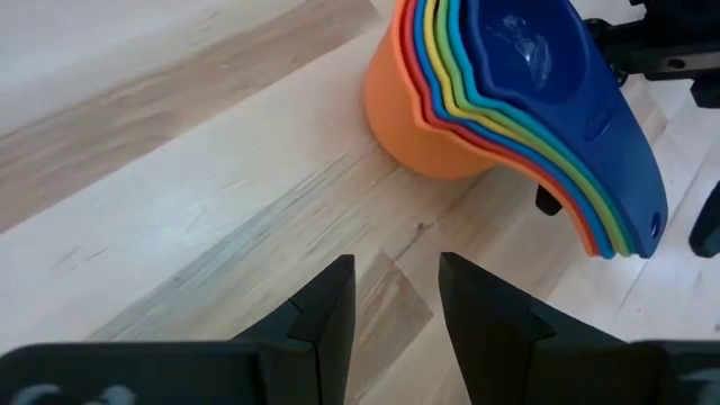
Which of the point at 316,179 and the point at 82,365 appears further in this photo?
the point at 316,179

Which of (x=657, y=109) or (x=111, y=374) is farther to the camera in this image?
(x=657, y=109)

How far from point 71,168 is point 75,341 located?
5.8 centimetres

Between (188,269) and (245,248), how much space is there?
22mm

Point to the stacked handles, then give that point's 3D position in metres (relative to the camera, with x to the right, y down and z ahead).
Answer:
(613,192), at (0.099, -0.005, 0.143)

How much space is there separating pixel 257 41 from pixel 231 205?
0.255 feet

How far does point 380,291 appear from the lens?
0.531ft

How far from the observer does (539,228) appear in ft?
0.693

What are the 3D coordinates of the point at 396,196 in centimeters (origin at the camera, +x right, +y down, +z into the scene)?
(1.6, -0.5, 17.7)

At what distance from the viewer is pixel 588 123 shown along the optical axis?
13.8cm

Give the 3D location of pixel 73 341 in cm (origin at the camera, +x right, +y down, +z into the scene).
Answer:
(-9.4, 4.4, 11.7)

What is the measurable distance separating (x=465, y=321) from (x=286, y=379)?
54mm

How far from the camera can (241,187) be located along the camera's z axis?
0.147m

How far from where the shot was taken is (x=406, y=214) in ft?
0.580

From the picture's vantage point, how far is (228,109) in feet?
0.499

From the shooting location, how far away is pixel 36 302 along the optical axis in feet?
0.369

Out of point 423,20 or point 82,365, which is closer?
point 82,365

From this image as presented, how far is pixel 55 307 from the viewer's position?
0.114 meters
